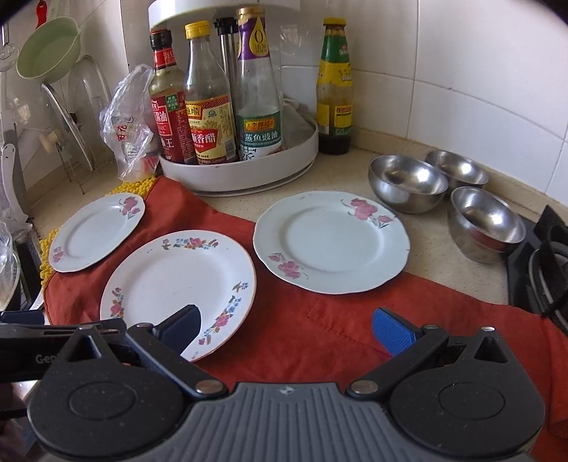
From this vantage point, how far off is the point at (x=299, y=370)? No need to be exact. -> In camera coordinates, the point at (x=299, y=370) has a depth of 20 cm.
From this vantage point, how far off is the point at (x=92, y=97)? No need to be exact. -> In camera coordinates, the point at (x=92, y=97) has a depth of 36 cm.
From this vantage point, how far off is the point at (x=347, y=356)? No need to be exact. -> In camera coordinates, the point at (x=347, y=356) has a depth of 20 cm.
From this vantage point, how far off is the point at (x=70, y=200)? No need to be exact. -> In camera coordinates, the point at (x=70, y=200) has a depth of 44 cm.
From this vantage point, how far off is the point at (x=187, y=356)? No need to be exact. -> In camera coordinates, the point at (x=187, y=356) has a depth of 19 cm.
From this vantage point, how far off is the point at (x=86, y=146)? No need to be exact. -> In camera coordinates, the point at (x=86, y=146) has a depth of 39 cm.
